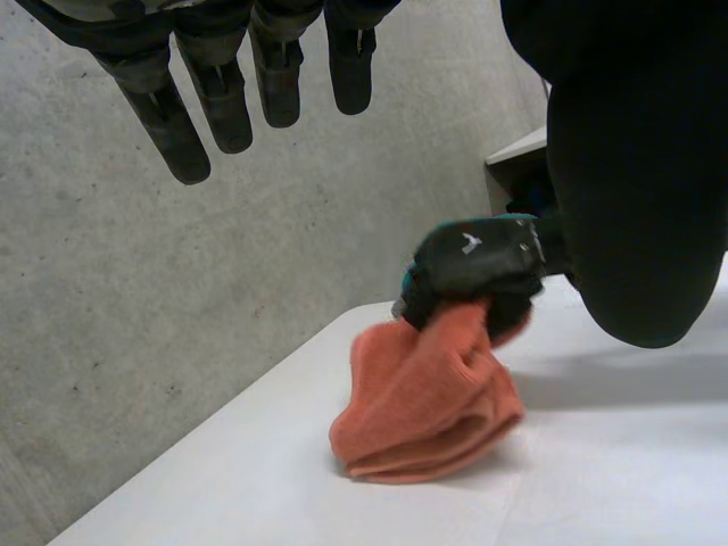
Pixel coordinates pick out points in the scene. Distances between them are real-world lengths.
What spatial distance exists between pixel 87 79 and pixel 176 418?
0.538 meters

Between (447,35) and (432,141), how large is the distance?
0.508 m

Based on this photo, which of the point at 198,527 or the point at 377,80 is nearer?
the point at 198,527

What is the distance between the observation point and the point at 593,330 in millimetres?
528

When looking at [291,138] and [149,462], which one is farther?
[291,138]

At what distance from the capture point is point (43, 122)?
61.9 cm

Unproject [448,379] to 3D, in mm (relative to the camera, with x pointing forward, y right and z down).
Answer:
(336, 63, 77)

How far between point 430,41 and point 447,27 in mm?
187

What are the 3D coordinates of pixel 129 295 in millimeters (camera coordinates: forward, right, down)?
(672, -357, 28)

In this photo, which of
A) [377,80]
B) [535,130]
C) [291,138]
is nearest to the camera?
[291,138]

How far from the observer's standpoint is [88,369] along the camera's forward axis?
0.617 metres

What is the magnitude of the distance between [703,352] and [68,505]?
0.760m

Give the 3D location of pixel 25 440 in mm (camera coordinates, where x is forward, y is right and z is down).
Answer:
(554, -425, 205)

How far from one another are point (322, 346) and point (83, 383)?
393 millimetres

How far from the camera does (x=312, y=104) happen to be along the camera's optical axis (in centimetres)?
104.0

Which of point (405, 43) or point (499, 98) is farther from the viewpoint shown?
point (499, 98)

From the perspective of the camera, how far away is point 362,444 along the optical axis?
0.401m

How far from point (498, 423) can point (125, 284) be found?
57.4 centimetres

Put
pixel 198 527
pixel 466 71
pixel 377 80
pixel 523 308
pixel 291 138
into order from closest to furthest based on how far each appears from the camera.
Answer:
1. pixel 523 308
2. pixel 198 527
3. pixel 291 138
4. pixel 377 80
5. pixel 466 71

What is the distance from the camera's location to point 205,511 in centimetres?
47.9

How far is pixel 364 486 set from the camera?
42.0 centimetres

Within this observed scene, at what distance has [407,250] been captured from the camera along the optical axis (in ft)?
4.107

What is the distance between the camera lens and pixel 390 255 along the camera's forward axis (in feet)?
3.900
